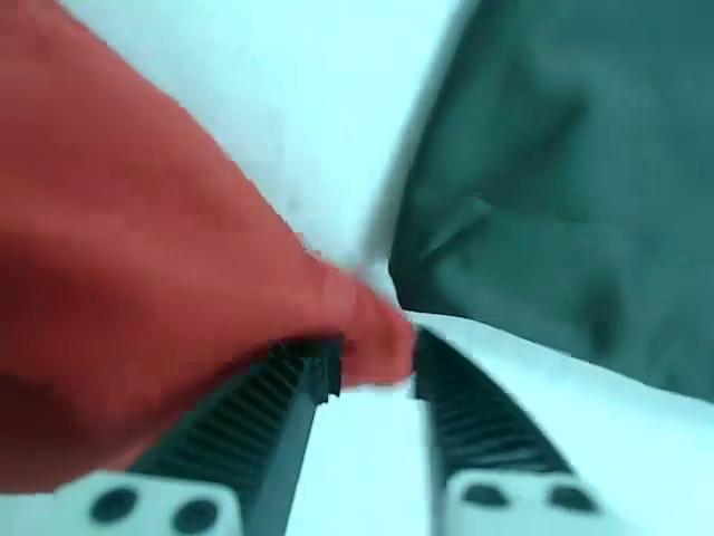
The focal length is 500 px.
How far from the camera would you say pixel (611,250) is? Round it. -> It's 14 cm away.
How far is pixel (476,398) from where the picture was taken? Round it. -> The depth is 10 cm.
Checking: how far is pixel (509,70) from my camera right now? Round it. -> The depth is 15 cm.
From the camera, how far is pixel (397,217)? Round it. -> The depth is 16 cm.
